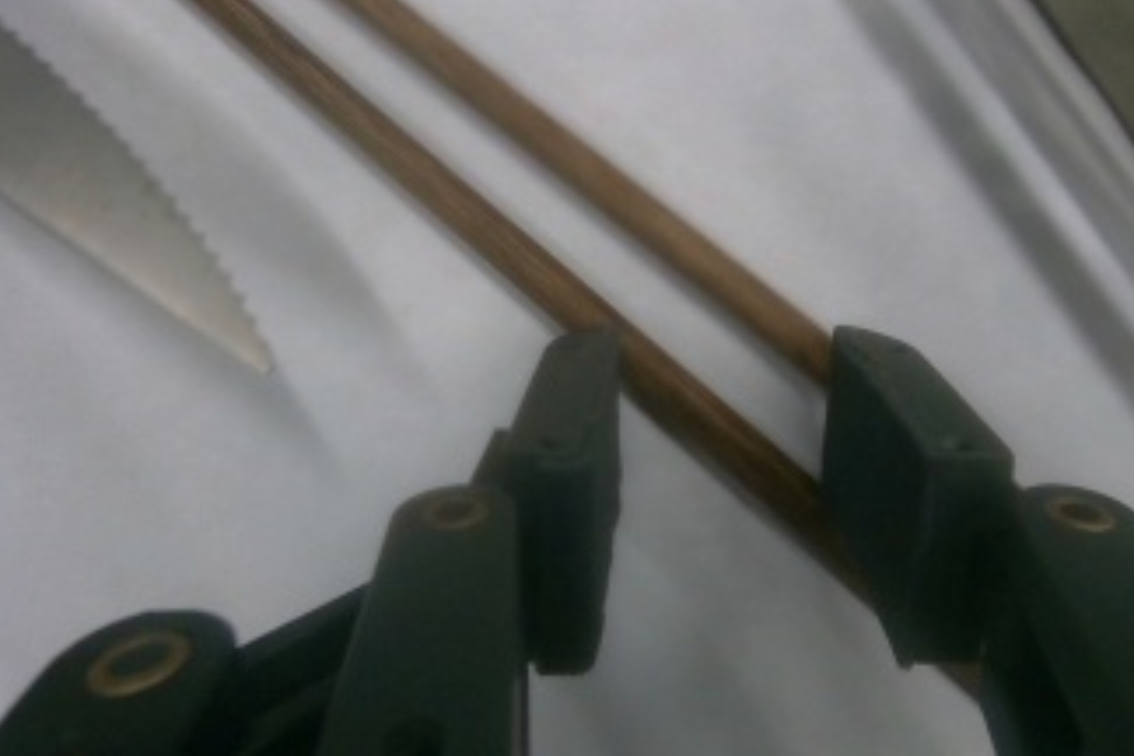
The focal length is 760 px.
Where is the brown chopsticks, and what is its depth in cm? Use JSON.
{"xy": [495, 232], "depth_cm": 11.3}
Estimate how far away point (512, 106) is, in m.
0.115
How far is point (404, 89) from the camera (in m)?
0.115
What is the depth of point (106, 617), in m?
0.104
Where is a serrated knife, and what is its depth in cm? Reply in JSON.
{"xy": [75, 180], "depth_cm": 9.1}
